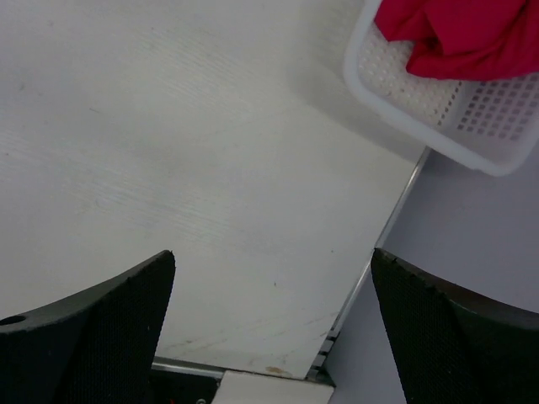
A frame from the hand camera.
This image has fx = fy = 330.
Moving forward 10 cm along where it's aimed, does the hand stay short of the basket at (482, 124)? yes
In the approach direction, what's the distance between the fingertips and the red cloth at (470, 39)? It's 28.2 cm.
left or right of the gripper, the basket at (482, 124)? Should be right.
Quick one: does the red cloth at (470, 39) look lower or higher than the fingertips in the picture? In the picture, the red cloth at (470, 39) appears higher than the fingertips.
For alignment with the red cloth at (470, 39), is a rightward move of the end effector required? yes
